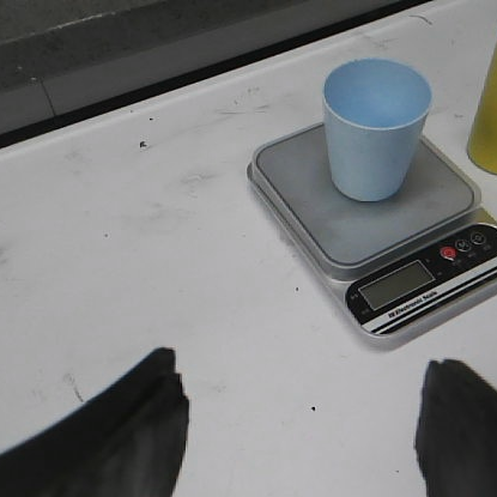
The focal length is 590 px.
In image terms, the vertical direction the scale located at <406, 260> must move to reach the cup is up.
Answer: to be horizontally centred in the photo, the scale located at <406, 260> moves left.
